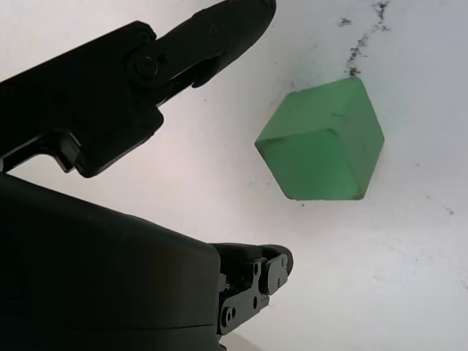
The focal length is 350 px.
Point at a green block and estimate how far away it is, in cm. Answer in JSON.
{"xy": [322, 140], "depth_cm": 17.2}
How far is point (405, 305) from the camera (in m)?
0.307
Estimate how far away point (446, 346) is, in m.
0.315
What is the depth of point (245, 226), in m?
0.368
